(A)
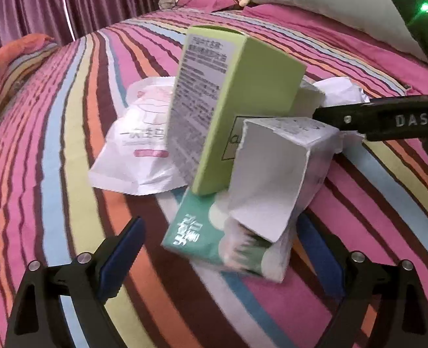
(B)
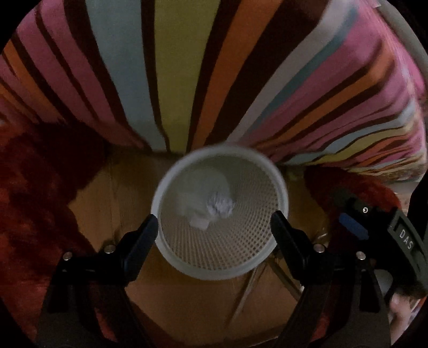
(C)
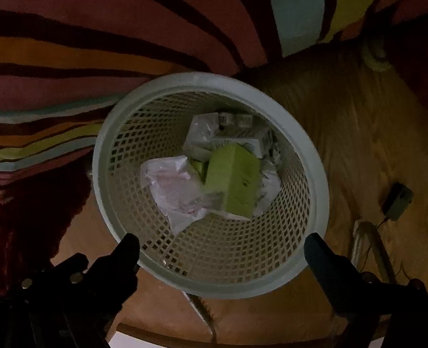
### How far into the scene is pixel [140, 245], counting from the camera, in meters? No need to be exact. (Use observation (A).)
approximately 0.10 m

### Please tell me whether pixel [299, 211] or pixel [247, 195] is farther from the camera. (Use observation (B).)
pixel [299, 211]

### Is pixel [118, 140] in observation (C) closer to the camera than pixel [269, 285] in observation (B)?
yes

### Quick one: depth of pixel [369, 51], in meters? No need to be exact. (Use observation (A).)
approximately 0.29 m

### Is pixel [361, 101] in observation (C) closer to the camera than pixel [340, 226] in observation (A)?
no

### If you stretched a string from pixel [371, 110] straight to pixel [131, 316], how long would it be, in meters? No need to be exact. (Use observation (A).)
approximately 0.19 m

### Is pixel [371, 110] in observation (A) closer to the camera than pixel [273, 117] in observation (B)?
yes

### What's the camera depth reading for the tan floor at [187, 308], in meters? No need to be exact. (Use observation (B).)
approximately 0.48 m

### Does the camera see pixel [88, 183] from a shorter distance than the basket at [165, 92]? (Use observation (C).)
no

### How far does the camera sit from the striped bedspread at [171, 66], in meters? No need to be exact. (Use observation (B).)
approximately 0.09 m

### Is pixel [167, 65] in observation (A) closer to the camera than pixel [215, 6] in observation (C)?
no

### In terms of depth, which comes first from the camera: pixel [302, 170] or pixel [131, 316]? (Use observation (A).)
pixel [302, 170]

